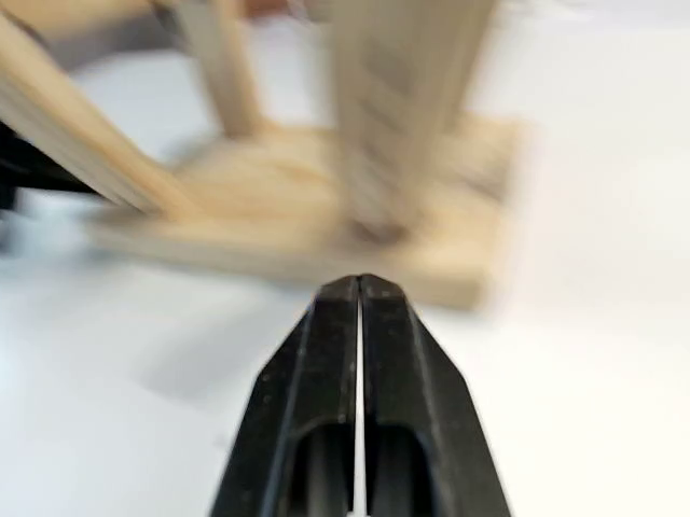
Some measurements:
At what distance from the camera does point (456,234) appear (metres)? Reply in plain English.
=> From the lens, point (456,234) is about 0.156 metres away.
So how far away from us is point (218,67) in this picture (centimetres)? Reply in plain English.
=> From where the picture was taken, point (218,67) is about 24.4 centimetres away.
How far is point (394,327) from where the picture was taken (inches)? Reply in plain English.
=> The camera sees point (394,327) at a depth of 2.6 inches.
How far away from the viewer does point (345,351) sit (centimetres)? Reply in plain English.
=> In this image, the depth of point (345,351) is roughly 6.3 centimetres.
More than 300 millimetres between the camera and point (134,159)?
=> no
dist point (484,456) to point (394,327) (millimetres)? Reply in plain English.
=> The estimated distance from point (394,327) to point (484,456) is 27 millimetres.
